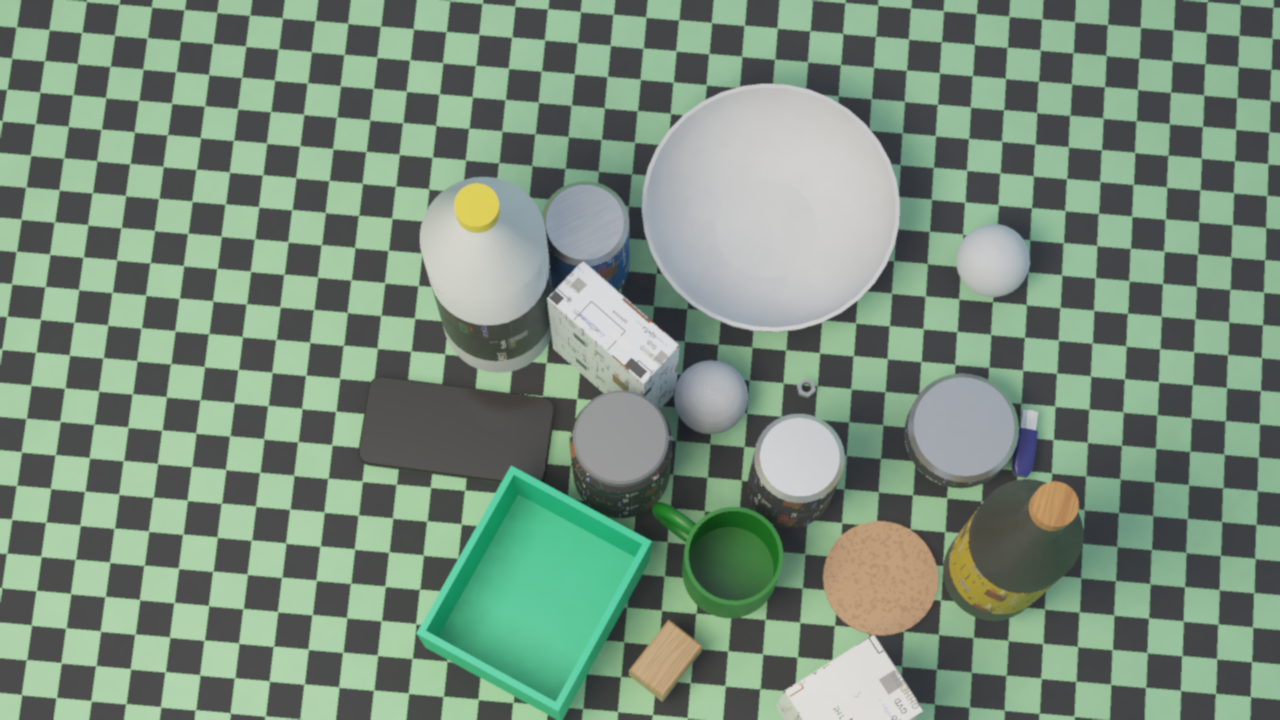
how far is it the ball at 993,260 to the mug at 726,558
Tell me briefly.
They're about 0.31 metres apart.
Depth of the ball at 993,260 from the viewer? Tell me briefly.
The ball at 993,260 sits about 1.97 metres away.
Next, the distance between the bottle at 489,272 and the plug at 1025,445. Tell me briefly.
Roughly 0.48 metres.
Compute the depth of the bottle at 489,272 in camera coordinates. Tell me briefly.
Around 1.76 metres.
For this image, is the mug at 726,558 less than 2.7 metres away from the camera? True or false?
true
Determine whether the plug at 1025,445 is located at a distance greater than 0.8 metres from the camera. True or false?
true
Is it more than 1 metre from the camera to the point at 1009,431? True or false?
true
How far is the point at 738,561 from me, looking through this camera? Tell me briefly.
I'd estimate 1.97 metres.
